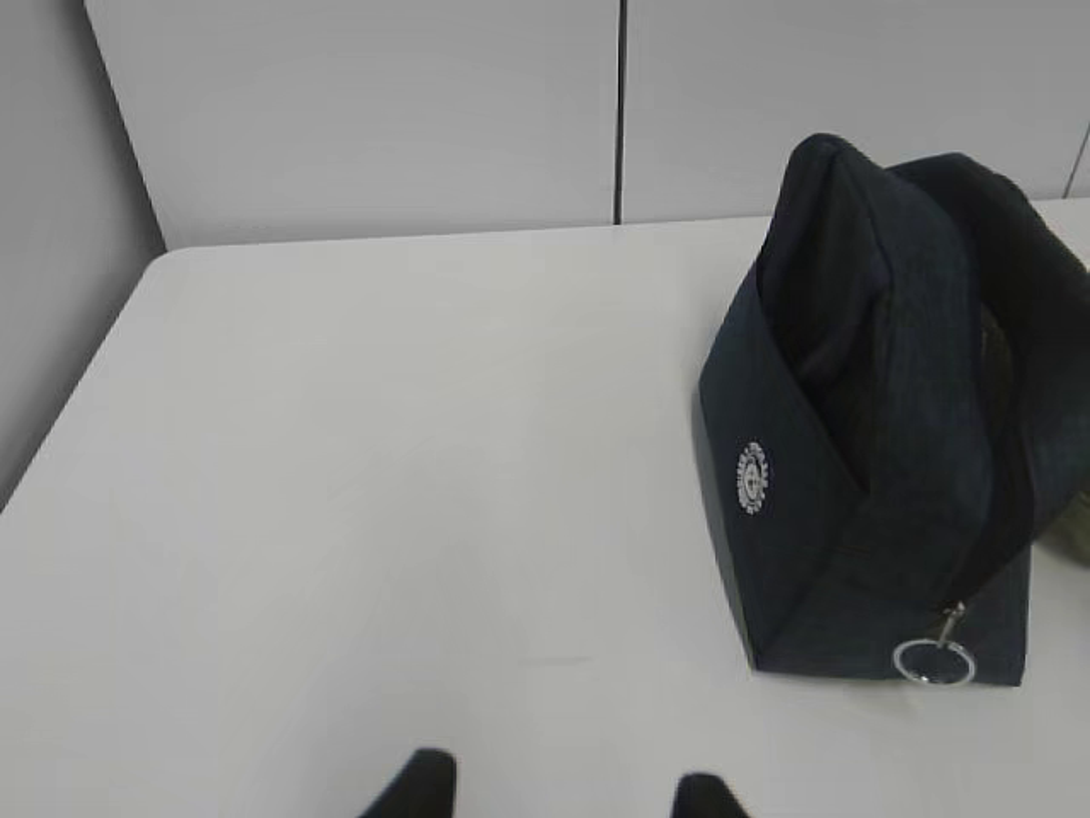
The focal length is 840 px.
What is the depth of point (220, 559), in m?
0.444
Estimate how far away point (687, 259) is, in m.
0.646
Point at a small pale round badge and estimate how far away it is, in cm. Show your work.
Position in the image: (751, 460)
Edge pixels: (753, 442), (753, 513)
Apparent span = 513 - 442 = 71 px
Physical span ≈ 3.5 cm
Depth = focal length · physical span / apparent span = 840 · 3.5 / 71 = 41.4 cm
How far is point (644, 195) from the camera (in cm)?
68.5
